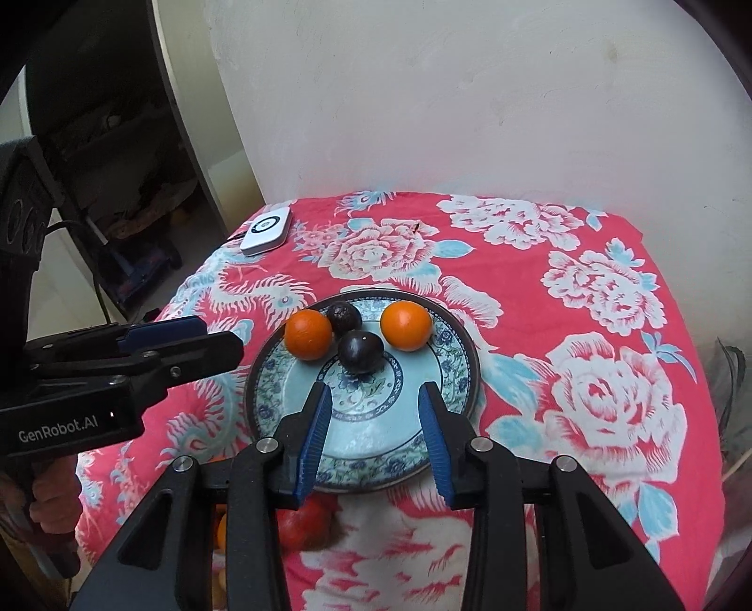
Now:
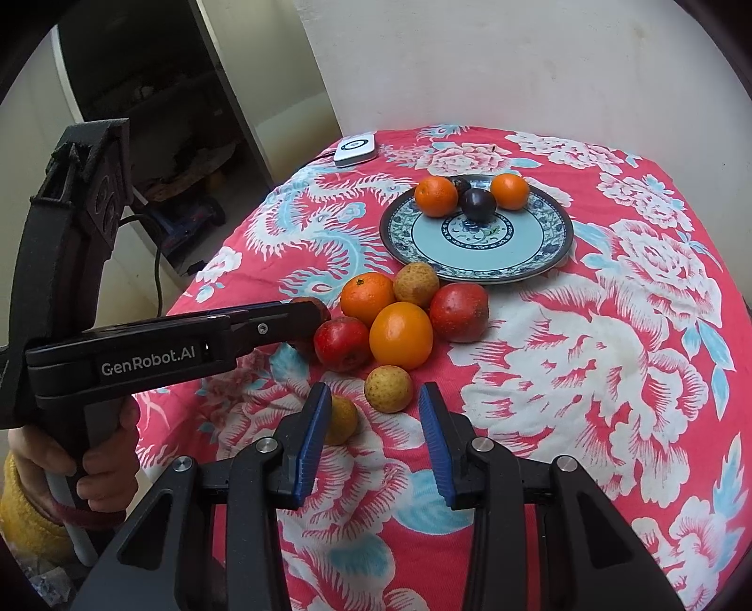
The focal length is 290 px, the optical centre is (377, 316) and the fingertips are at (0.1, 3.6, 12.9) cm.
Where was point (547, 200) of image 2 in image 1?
[457, 332]
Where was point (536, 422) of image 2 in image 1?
out of view
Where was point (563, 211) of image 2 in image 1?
[476, 349]
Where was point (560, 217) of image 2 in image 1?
[468, 366]
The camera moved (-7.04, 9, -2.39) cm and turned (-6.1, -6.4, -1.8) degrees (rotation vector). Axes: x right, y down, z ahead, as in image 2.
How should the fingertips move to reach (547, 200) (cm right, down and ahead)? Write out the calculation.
In image 1: (457, 332)
Lens distortion: too large to triangulate
Estimated depth: about 19.6 cm
Right of the camera: about 14.1 cm
Down from the camera: about -9.6 cm
From the fingertips = (right, down, depth) - fingertips = (14.1, -9.6, 19.6) - (0.1, 3.6, 12.9) = (14.0, -13.2, 6.7) cm
Between the fingers? no
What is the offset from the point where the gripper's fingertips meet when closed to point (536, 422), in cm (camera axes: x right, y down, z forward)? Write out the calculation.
In image 1: out of view, so can't triangulate
Estimated depth: about 11.4 cm
Right of the camera: about 7.4 cm
Down from the camera: about 5.0 cm
From the fingertips = (right, down, depth) - fingertips = (7.4, 5.0, 11.4) - (0.1, 3.6, 12.9) = (7.3, 1.4, -1.5) cm
Between the fingers? no
